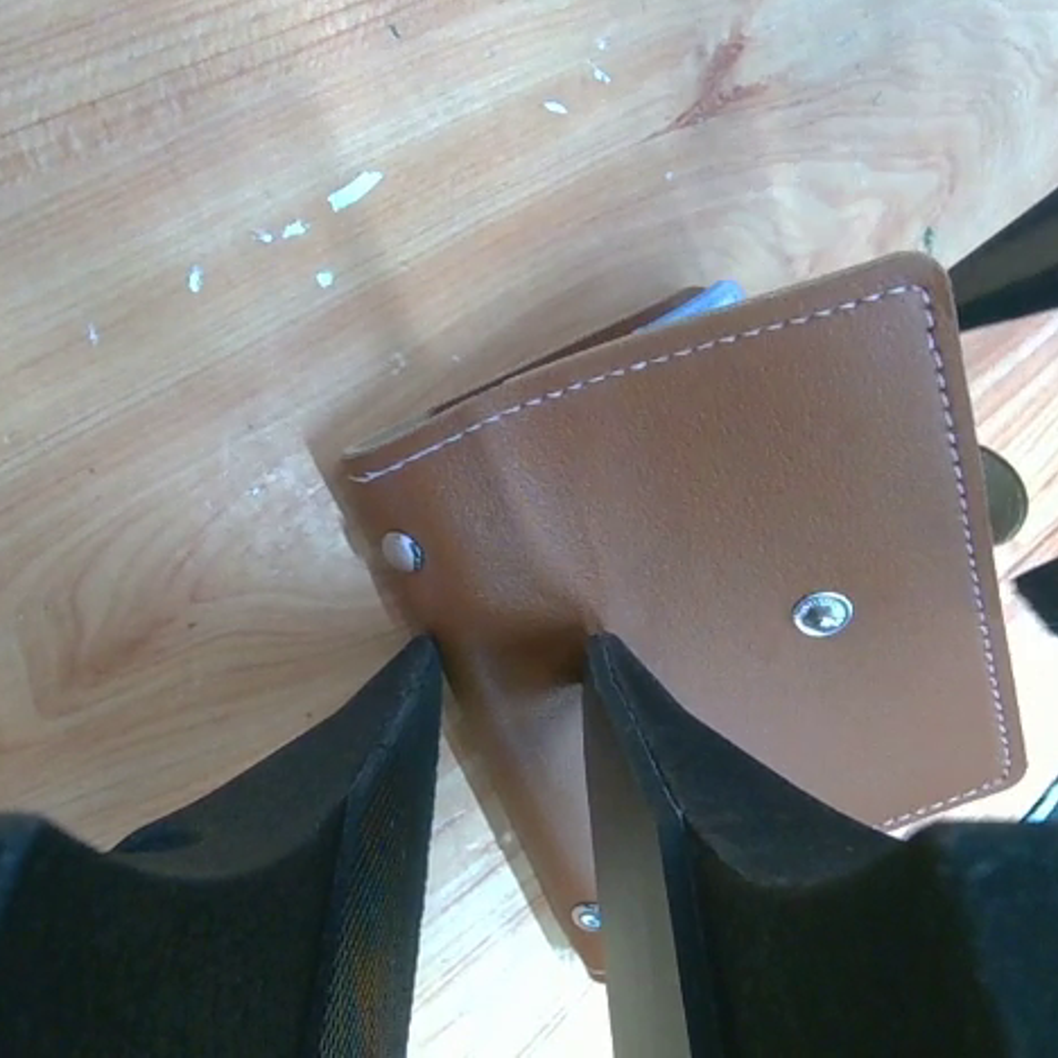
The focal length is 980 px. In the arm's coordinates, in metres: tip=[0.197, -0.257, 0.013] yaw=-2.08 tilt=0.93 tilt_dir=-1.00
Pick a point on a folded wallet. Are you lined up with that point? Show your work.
Folded wallet: pixel (710, 584)
Spot straight below the gripper: (505, 646)
Error right in the image ~ 0.023 m
Error up in the image ~ 0.012 m
Image right, in the arm's axes = (cos(yaw), sin(yaw)) = (cos(-2.08), sin(-2.08)) = (-0.487, -0.873)
Image up, in the arm's axes = (-sin(yaw), cos(yaw)) = (0.873, -0.487)
Move = error right * image right + error up * image up = 0.023 * (-0.487, -0.873) + 0.012 * (0.873, -0.487) = (-0.001, -0.026) m
New position = tip + move = (0.197, -0.257) + (-0.001, -0.026) = (0.196, -0.283) m
Length of the move = sqrt((-0.001)**2 + (-0.026)**2) = 0.026 m
Lined up (within 0.02 m)? 0.026 >= 0.02, so no
